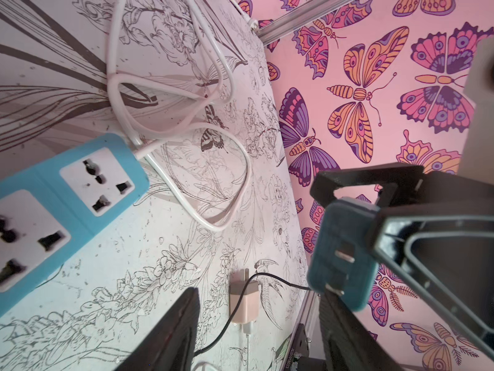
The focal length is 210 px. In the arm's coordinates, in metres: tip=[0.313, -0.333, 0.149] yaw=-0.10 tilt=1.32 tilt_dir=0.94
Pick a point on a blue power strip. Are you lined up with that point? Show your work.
Blue power strip: at (39, 181)
Going straight down, the gripper lands at: (92, 303)
Gap right in the picture ≈ -0.064 m
Gap up in the picture ≈ 0.053 m
Picture right, in the arm's axes = (cos(yaw), sin(yaw)) = (cos(-0.10), sin(-0.10)) = (0.995, -0.100)
Picture up, in the arm's axes = (-sin(yaw), cos(yaw)) = (0.100, 0.995)
Move = gap right × picture right + gap up × picture up = -0.064 × (0.995, -0.100) + 0.053 × (0.100, 0.995) = (-0.058, 0.059) m
Goal = tip + move = (0.313, -0.333) + (-0.058, 0.059) = (0.255, -0.274) m
Distance to move = √((-0.058)² + 0.059²) = 0.083 m
Lined up (within 0.02 m)? 0.083 ≥ 0.02, so no
